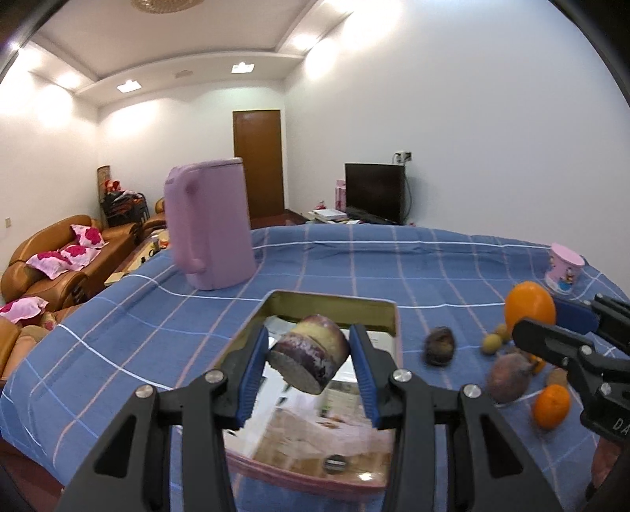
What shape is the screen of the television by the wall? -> Rectangular
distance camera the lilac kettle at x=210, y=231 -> ~0.357 m
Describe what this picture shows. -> A gripper holds a short, thick chunk of something over an open tin on a cloth-covered table, with fruit and a jug nearby and a living room behind.
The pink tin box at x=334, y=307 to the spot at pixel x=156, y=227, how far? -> ~3.403 m
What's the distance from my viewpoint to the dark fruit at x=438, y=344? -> ~0.218 m
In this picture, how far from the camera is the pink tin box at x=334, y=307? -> ~0.278 m
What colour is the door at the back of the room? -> Brown
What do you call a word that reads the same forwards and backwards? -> A palindrome
